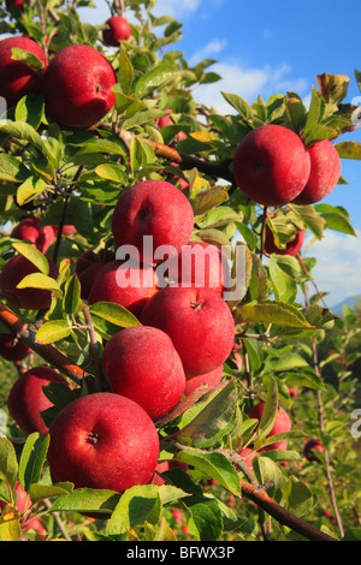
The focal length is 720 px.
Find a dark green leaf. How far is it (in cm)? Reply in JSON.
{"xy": [33, 459], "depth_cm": 52.8}
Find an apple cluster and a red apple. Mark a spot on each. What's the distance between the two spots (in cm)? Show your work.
Apple cluster: pixel (140, 349), depth ≈ 52.2 cm
Red apple: pixel (102, 444), depth ≈ 49.1 cm
Offset across the image ≈ 6.6 cm
Depth offset = 52.2 - 49.1 = 3.1 cm
Total distance = √(offset across the image² + depth offset²) = √(6.6² + 3.1²) = 7.3 cm
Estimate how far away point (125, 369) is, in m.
0.525
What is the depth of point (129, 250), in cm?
61.7
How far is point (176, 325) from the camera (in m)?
0.558
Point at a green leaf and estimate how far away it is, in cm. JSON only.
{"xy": [272, 314], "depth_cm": 60.9}
